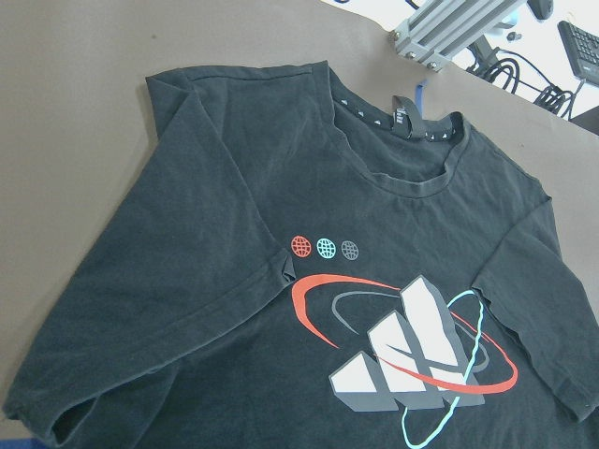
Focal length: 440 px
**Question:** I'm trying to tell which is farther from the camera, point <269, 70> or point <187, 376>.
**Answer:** point <269, 70>

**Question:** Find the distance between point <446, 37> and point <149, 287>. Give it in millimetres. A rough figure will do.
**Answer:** 386

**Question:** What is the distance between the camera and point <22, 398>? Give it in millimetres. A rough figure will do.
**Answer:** 230

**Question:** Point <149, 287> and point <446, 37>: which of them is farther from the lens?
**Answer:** point <446, 37>

